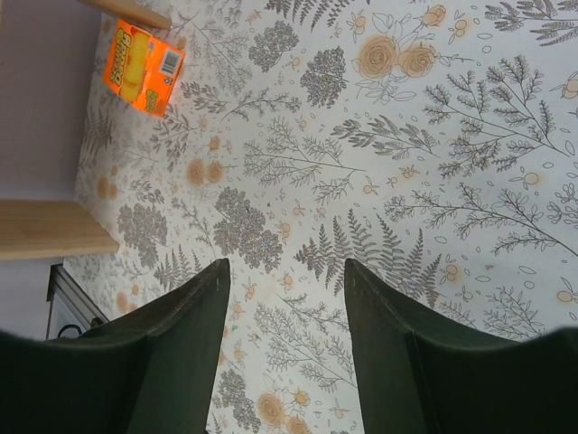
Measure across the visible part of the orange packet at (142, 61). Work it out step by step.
Physical span ~ 10.2 cm
Edge pixels: (128, 101), (152, 36)
Apparent span = sqrt((152 - 128)**2 + (101 - 36)**2) = 69 px
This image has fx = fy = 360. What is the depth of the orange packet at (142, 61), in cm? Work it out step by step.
Distance = focal length * physical span / apparent span = 360 * 10.2 / 69 = 53.2 cm
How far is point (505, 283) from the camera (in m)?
0.280
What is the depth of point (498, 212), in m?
0.282
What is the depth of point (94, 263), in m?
0.703
